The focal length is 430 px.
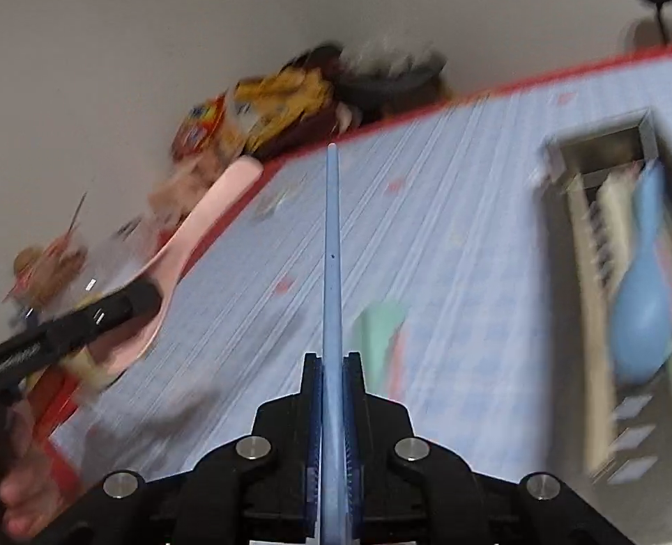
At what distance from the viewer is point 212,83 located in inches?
42.01

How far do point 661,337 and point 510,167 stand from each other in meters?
0.250

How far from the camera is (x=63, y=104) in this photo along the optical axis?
29.86 inches

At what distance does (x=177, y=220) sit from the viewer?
2.789 ft

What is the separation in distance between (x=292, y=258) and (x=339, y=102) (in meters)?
0.736

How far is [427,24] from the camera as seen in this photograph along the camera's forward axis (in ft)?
3.732

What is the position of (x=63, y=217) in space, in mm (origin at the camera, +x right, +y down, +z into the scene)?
(-573, -111, 766)

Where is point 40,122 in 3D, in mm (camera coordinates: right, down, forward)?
(-634, -317, 720)

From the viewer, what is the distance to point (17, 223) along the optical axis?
690 mm

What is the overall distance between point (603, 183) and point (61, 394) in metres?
0.691

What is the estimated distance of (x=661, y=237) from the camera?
7.95 inches

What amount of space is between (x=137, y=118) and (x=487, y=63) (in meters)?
1.009

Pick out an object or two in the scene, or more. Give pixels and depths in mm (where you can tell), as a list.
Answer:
- mint-green spoon [376, 327]: 306 mm
- blue spoon [637, 305]: 168 mm
- thin blue chopstick [333, 280]

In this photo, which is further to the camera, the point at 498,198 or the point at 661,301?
the point at 498,198

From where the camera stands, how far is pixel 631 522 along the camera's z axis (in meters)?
0.121

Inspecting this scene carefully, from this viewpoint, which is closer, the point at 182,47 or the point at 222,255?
the point at 222,255

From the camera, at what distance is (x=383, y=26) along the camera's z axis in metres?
1.202

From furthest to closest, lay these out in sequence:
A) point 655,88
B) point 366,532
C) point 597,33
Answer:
point 597,33 → point 655,88 → point 366,532
